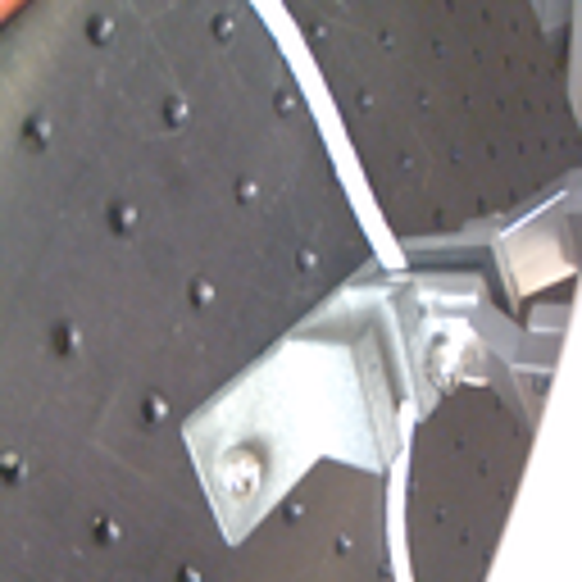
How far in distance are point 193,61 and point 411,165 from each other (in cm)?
8.7

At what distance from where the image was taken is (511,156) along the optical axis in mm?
219

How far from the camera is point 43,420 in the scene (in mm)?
95

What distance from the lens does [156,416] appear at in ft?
0.36

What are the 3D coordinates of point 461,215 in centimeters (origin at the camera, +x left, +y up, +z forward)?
(-7.1, 2.4, 18.9)

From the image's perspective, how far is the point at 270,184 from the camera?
13.1cm

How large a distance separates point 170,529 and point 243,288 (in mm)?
50

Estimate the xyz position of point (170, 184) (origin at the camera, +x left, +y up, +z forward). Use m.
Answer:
(0.028, 0.020, 0.114)

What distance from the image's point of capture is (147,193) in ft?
0.36

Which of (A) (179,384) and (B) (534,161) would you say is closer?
(A) (179,384)

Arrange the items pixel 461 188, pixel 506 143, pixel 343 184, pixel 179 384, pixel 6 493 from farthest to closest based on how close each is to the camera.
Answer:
pixel 506 143, pixel 461 188, pixel 343 184, pixel 179 384, pixel 6 493

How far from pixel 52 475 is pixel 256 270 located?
0.07m

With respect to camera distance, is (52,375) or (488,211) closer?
(52,375)

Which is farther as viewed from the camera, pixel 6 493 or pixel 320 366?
pixel 320 366

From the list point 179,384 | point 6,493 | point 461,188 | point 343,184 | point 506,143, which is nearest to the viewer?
point 6,493

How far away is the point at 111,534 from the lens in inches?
4.05

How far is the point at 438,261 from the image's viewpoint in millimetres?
134

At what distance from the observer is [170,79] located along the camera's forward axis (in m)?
0.11

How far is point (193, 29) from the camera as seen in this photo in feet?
0.39

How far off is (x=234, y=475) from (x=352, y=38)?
0.11 meters

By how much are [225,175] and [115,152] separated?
0.03 metres

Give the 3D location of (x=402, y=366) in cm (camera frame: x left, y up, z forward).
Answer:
(-3.1, -1.4, 12.7)

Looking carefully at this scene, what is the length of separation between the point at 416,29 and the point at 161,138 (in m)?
0.11
